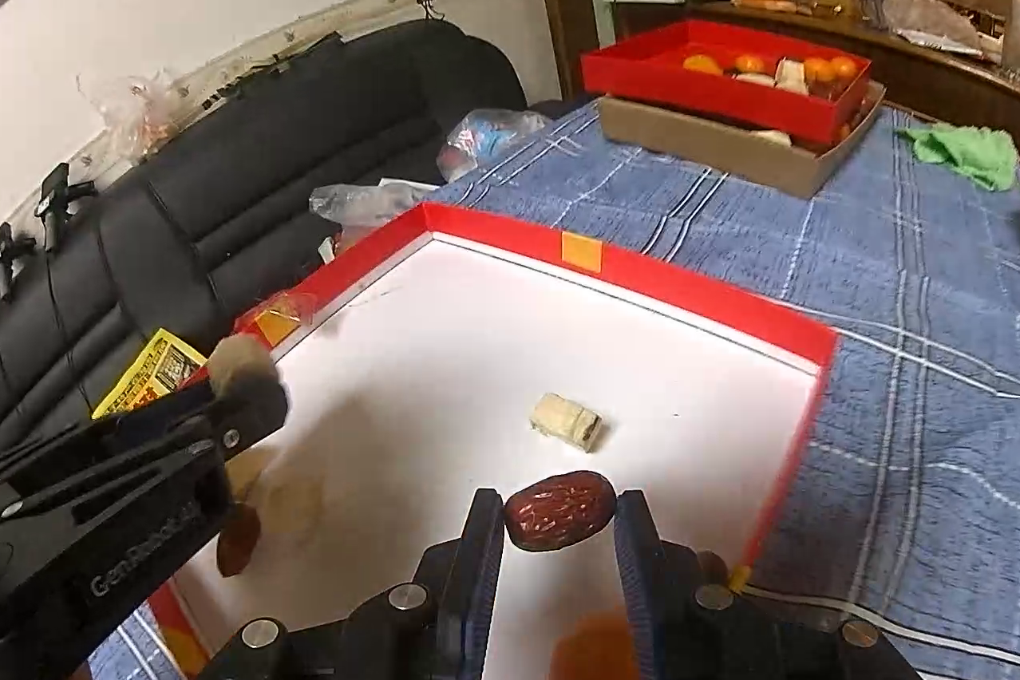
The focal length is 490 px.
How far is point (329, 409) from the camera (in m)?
0.222
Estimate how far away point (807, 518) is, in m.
0.162
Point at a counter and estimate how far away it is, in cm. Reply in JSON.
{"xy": [923, 365], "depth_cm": 19.5}
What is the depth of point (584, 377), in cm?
21.5
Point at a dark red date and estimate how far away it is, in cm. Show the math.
Location: (561, 522)
Edge pixels: (549, 476), (572, 545)
Size in the image = √((572 − 549)² + (545 − 476)²) = 73 px
True size ≈ 1.8 cm
Depth = focal length × true size ÷ size in the image = 490 × 1.8 ÷ 73 = 12.1 cm
